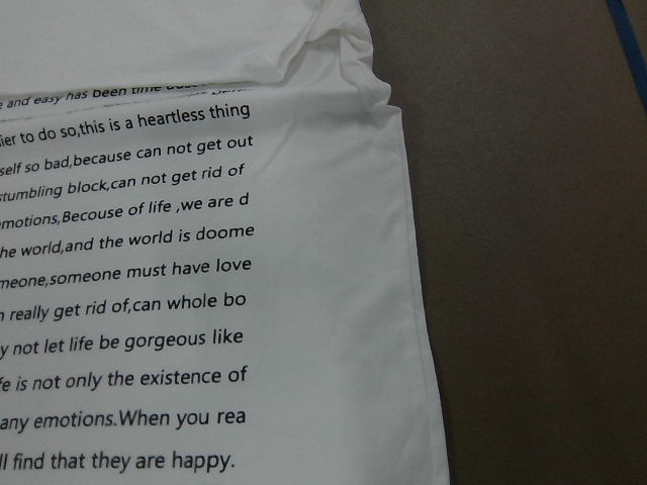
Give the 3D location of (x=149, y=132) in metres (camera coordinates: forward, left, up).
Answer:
(0.335, 0.126, 0.078)

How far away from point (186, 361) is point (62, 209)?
5.91 inches

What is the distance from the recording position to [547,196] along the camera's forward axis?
0.903 feet

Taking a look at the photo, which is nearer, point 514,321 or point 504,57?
point 514,321

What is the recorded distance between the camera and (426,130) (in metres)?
0.304

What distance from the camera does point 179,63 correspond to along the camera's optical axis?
35.7 cm

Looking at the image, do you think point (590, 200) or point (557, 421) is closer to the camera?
point (557, 421)

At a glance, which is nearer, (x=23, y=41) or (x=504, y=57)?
(x=504, y=57)

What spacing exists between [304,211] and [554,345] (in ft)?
0.530

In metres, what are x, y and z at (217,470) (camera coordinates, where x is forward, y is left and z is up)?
(0.254, 0.058, -0.125)

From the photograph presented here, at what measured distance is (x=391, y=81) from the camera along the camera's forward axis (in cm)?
32.2

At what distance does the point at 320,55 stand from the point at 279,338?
203mm

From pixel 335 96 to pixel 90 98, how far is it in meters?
0.194

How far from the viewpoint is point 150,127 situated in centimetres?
33.4

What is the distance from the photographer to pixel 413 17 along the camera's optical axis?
13.29 inches

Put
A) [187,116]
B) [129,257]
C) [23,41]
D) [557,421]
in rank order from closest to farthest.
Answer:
1. [557,421]
2. [129,257]
3. [187,116]
4. [23,41]

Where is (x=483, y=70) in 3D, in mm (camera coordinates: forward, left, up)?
(312, -106, 114)

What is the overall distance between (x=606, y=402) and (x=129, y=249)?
11.47 inches

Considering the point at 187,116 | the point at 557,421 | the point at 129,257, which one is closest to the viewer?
the point at 557,421

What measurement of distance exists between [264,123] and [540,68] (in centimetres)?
18.7

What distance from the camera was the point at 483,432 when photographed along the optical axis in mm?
239

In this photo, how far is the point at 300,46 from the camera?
342 millimetres

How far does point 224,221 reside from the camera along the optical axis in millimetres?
305
